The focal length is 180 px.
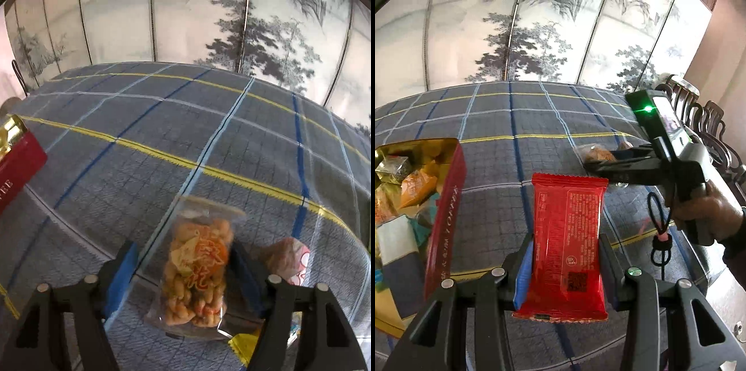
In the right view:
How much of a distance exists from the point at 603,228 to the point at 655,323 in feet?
0.585

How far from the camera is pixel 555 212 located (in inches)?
4.40

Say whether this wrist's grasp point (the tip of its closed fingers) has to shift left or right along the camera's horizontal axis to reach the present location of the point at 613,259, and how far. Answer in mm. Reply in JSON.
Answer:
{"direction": "right", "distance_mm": 23}

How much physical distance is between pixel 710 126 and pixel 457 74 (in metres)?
2.542

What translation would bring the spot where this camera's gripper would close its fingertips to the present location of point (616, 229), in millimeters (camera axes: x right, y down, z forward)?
(69, 17, 90)

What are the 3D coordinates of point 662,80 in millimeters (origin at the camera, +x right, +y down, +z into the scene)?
(870, -921, 1138)

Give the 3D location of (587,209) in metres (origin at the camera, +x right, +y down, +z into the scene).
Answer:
(0.017, 0.015, 0.113)

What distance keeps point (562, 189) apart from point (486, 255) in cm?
11.6

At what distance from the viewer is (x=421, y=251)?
13.9cm

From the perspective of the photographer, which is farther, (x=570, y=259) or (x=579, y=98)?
(x=579, y=98)

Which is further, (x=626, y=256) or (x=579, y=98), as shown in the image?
(x=579, y=98)

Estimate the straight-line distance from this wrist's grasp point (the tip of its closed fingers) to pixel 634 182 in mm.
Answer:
102

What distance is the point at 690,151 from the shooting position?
5.81 inches

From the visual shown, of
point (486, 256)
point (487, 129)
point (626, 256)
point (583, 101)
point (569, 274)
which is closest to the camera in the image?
point (569, 274)

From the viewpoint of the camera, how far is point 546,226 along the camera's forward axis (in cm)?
10.9

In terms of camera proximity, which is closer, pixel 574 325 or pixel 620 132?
pixel 574 325

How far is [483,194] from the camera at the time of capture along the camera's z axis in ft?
0.692

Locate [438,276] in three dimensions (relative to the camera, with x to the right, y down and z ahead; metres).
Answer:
(-0.107, 0.077, 0.111)

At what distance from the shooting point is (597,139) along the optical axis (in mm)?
346

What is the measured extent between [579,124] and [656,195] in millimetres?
219

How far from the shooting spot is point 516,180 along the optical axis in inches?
9.34

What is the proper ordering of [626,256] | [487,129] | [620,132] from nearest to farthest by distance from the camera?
[626,256]
[487,129]
[620,132]

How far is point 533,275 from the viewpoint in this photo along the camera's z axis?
0.314 feet

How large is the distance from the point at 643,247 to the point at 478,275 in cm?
20.5

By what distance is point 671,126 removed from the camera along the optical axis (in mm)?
148

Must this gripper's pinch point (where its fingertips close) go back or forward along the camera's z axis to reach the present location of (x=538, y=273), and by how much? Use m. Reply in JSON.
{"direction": "back", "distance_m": 0.032}

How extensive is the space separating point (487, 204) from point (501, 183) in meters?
0.037
